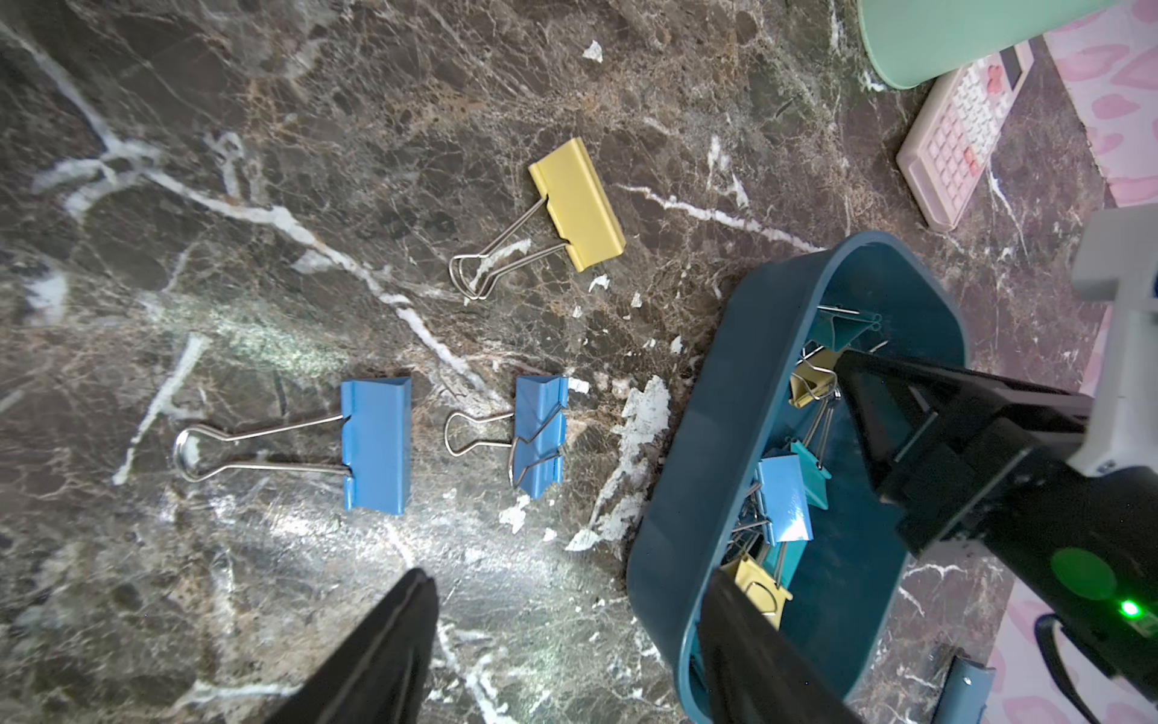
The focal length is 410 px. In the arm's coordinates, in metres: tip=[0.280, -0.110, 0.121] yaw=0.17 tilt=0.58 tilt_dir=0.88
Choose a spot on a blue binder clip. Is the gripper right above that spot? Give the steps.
Blue binder clip: pixel (376, 400)
Where the gripper would land: (462, 453)
Gap right in the picture ≈ -0.037 m
Gap up in the picture ≈ 0.029 m
Picture right, in the arm's axes = (cos(yaw), sin(yaw)) = (cos(0.17), sin(0.17)) = (0.986, 0.169)
Picture up, in the arm's axes = (-sin(yaw), cos(yaw)) = (-0.169, 0.986)
Move = gap right × picture right + gap up × picture up = -0.037 × (0.986, 0.169) + 0.029 × (-0.169, 0.986) = (-0.041, 0.022) m
Goal = tip + move = (0.280, -0.110) + (-0.041, 0.022) = (0.239, -0.088) m
Distance to move = √((-0.041)² + 0.022²) = 0.047 m
Lined up (within 0.02 m)? 0.047 ≥ 0.02, so no
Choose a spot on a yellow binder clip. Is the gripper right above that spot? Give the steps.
Yellow binder clip: pixel (564, 177)
Where the gripper would land: (462, 453)
Gap right in the picture ≈ 0.043 m
Gap up in the picture ≈ 0.117 m
Picture right, in the arm's axes = (cos(yaw), sin(yaw)) = (cos(0.17), sin(0.17)) = (0.986, 0.169)
Picture up, in the arm's axes = (-sin(yaw), cos(yaw)) = (-0.169, 0.986)
Move = gap right × picture right + gap up × picture up = 0.043 × (0.986, 0.169) + 0.117 × (-0.169, 0.986) = (0.023, 0.123) m
Goal = tip + move = (0.280, -0.110) + (0.023, 0.123) = (0.303, 0.013) m
Distance to move = √(0.023² + 0.123²) = 0.125 m
Lined up (within 0.02 m)? 0.125 ≥ 0.02, so no
